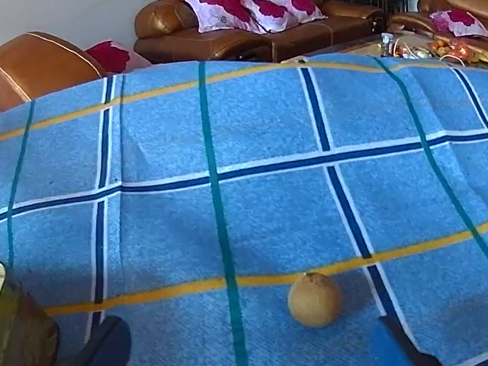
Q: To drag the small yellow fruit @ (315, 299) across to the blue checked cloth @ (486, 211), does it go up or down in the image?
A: up
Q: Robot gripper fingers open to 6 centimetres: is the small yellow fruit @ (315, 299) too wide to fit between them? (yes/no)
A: no
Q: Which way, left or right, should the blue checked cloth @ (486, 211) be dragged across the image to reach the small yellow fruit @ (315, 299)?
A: left
